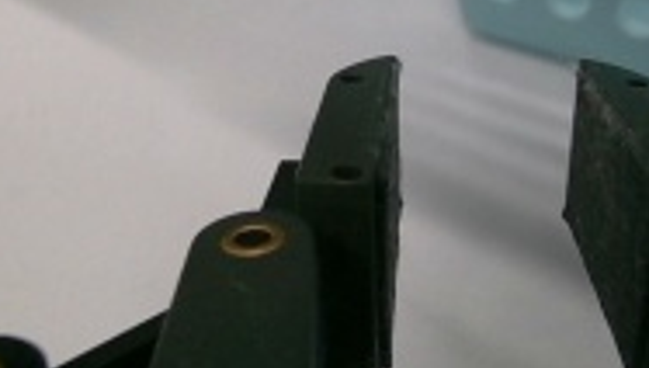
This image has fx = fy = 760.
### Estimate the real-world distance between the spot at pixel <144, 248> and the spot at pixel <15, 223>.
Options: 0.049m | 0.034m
0.034m

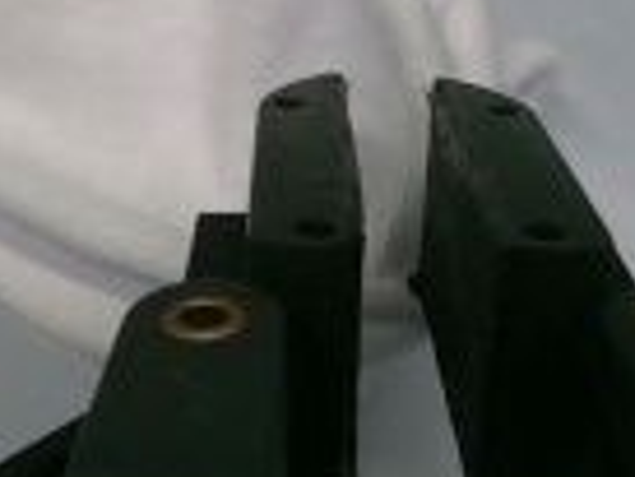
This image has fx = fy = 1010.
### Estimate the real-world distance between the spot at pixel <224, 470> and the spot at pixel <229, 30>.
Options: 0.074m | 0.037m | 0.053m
0.074m

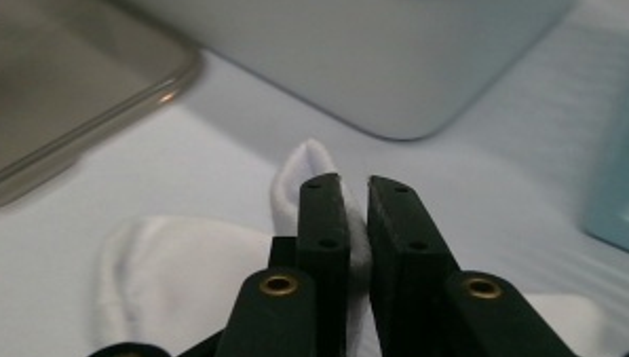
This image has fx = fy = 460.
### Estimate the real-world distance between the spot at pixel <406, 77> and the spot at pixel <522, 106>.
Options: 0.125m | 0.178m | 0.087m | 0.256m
0.087m

